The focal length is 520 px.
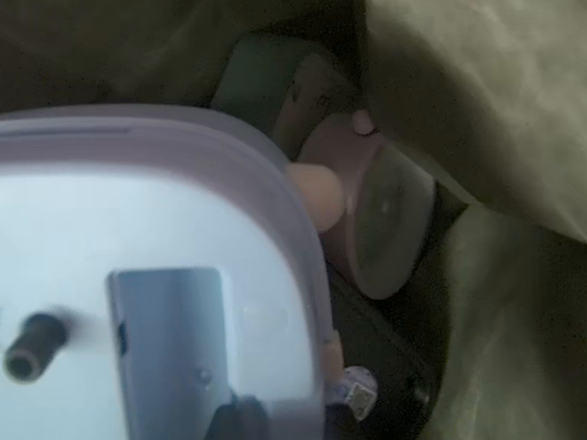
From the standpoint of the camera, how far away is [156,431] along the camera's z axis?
8.9cm

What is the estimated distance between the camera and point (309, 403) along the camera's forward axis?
8.4 centimetres

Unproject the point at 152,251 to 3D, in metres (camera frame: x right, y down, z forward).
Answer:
(-0.020, 0.004, 0.075)

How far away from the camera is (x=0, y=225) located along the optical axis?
0.075m

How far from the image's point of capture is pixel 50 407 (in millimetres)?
85

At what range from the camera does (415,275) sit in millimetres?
251

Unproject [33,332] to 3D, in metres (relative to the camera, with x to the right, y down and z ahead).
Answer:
(-0.037, 0.014, 0.077)

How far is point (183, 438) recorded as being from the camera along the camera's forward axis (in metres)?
0.093

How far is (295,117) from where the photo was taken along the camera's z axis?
0.743ft

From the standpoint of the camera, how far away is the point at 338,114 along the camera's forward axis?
236 mm

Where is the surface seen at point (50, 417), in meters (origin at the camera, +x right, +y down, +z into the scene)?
(-0.038, 0.028, 0.086)

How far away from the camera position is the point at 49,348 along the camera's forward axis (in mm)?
77
